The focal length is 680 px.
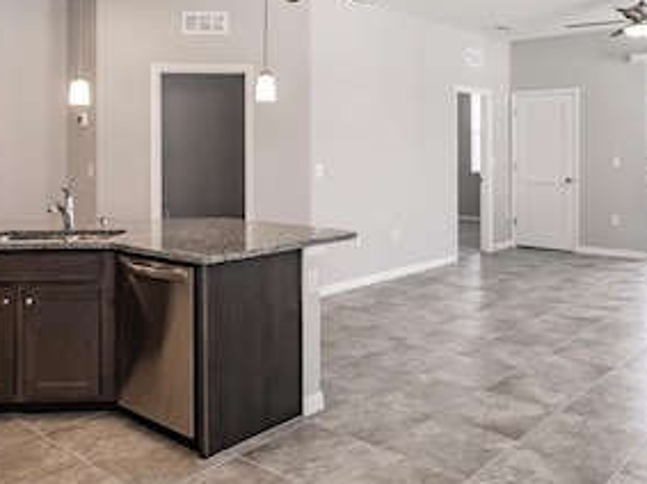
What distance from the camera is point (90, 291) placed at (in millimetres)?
3615

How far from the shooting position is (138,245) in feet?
11.2

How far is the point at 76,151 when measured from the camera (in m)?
6.22

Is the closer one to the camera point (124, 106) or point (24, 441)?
point (24, 441)

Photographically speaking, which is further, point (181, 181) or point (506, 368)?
point (181, 181)

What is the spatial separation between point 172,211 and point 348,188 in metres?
2.63

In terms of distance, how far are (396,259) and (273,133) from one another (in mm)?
1974

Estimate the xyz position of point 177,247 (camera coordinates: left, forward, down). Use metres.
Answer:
(0.67, 3.26, 0.01)

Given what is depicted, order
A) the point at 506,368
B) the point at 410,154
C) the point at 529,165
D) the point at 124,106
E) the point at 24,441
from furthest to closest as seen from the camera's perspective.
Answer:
the point at 529,165 → the point at 410,154 → the point at 124,106 → the point at 506,368 → the point at 24,441

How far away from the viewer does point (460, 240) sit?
9.71 meters

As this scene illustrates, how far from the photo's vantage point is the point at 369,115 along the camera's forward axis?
21.4 feet

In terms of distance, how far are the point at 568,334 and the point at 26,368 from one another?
351 cm

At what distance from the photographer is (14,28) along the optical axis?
5922mm

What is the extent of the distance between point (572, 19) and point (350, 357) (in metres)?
4.77

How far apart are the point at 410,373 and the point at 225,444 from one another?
1.37m

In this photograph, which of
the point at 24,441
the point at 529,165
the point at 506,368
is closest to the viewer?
the point at 24,441

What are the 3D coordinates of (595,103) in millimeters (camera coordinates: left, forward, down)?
(-3343, 8002, -1696)

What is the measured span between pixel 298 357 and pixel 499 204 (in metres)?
5.83

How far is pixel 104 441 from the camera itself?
344 cm

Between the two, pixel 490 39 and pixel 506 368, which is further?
pixel 490 39

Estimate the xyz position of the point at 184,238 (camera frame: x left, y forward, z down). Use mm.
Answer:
(695, 3551, -34)

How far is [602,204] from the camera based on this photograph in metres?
8.16

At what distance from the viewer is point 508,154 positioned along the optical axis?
8763 millimetres
